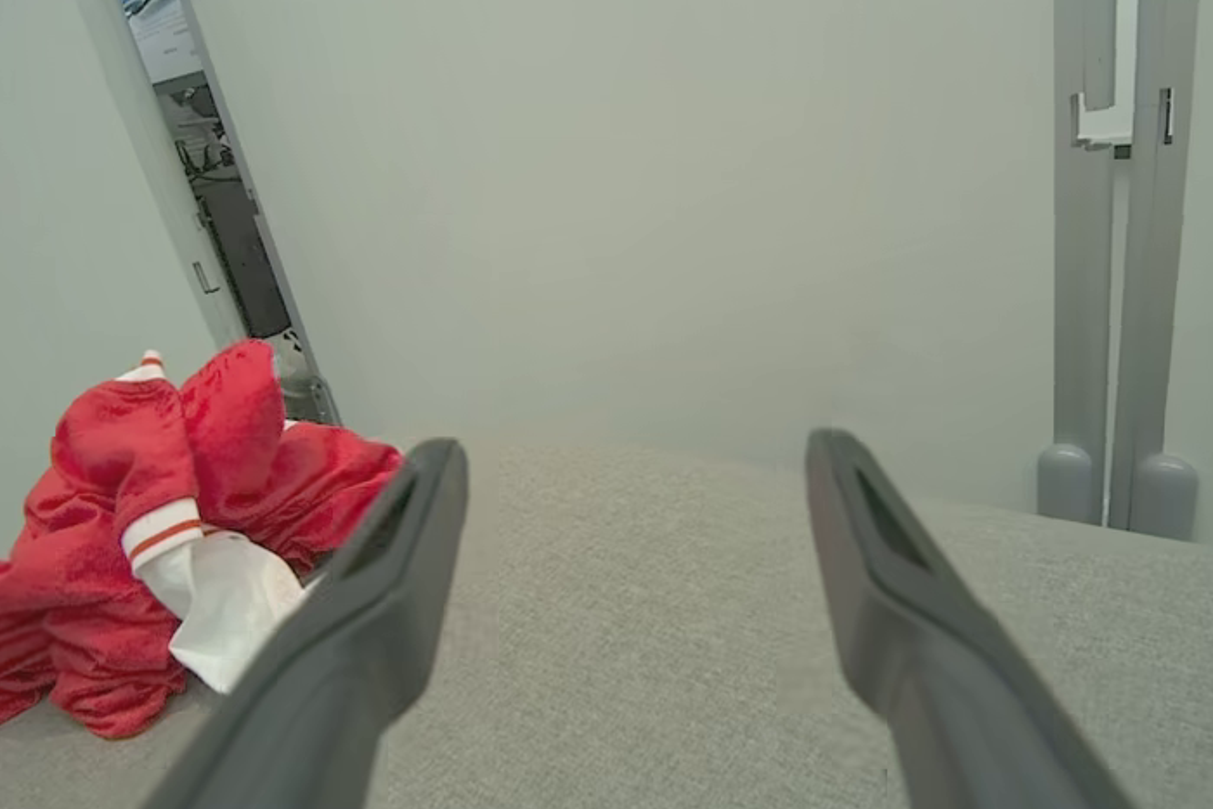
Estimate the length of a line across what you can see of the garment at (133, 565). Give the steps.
Actual span ≈ 20.1 cm
Edge pixels: (1, 722), (277, 395)
Span in pixels = sqrt((277 - 1)^2 + (722 - 395)^2) = 428 px
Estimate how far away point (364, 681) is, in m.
0.078
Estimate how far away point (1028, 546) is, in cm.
36.4
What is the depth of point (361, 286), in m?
1.130
